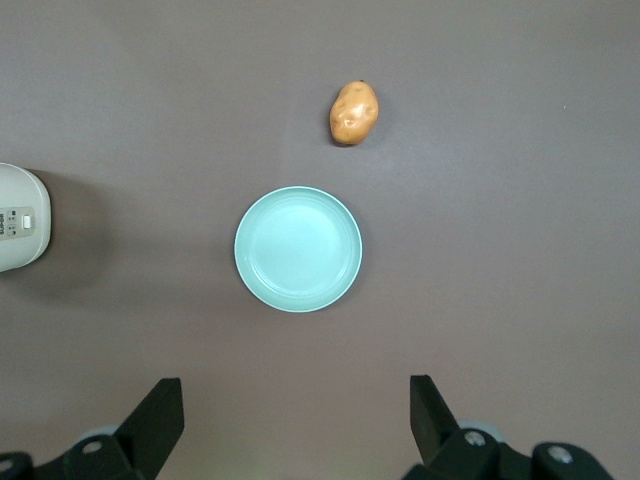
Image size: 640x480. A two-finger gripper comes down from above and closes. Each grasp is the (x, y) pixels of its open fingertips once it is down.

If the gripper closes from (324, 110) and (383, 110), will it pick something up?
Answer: Yes

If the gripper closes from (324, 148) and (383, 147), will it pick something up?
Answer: No

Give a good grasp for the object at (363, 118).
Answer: [[324, 113], [383, 116]]

